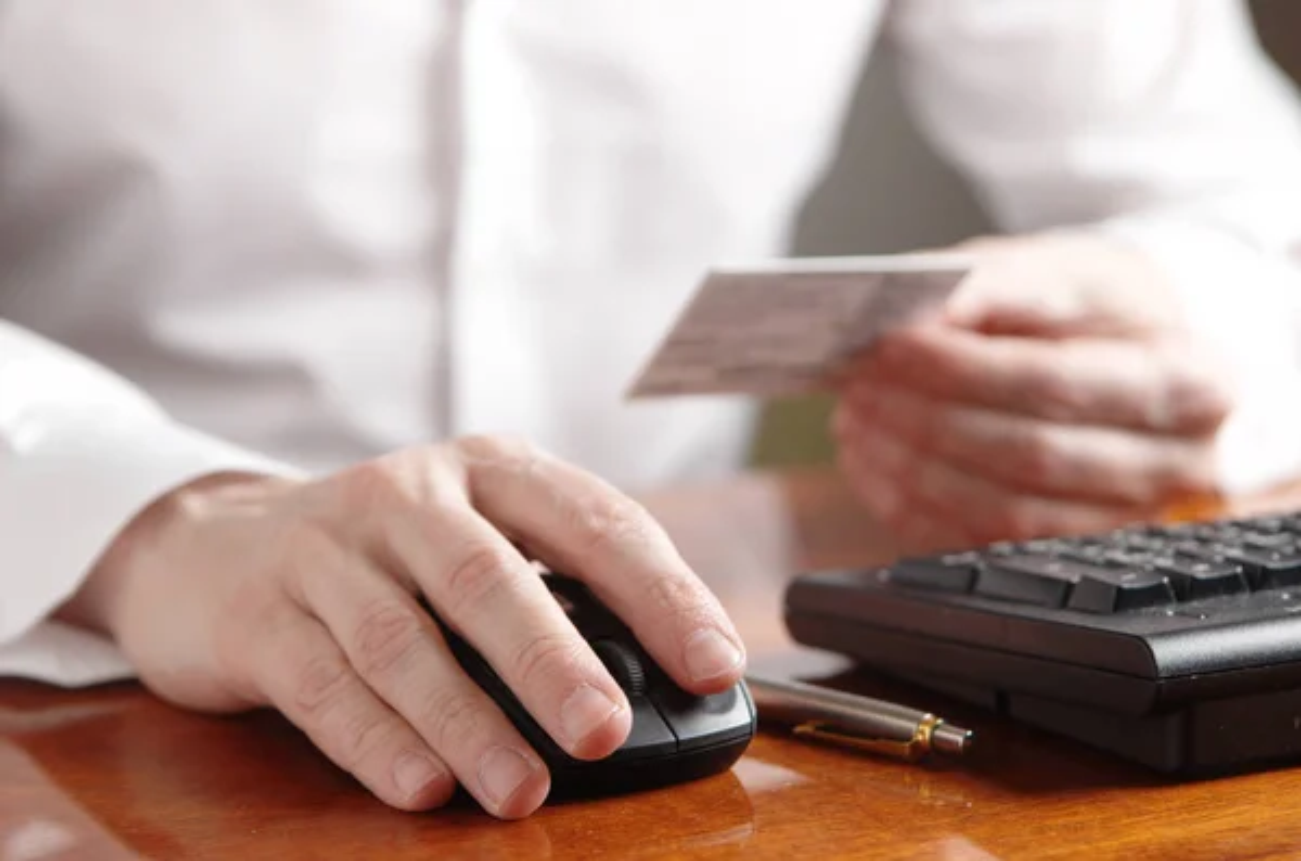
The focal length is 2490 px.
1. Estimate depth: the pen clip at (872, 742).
56.9 cm.
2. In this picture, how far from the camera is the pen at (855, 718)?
57.3 cm.
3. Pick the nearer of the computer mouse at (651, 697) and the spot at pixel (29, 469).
The computer mouse at (651, 697).
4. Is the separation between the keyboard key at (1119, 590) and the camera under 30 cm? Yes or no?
No.
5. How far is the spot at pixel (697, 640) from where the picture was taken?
54.8 cm.
